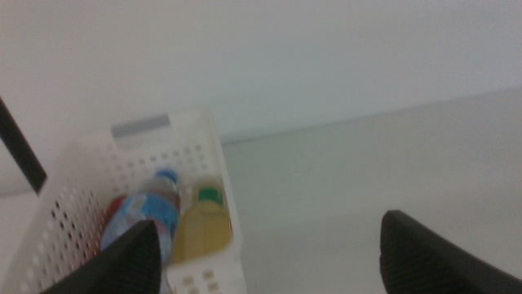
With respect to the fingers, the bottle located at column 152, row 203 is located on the left.
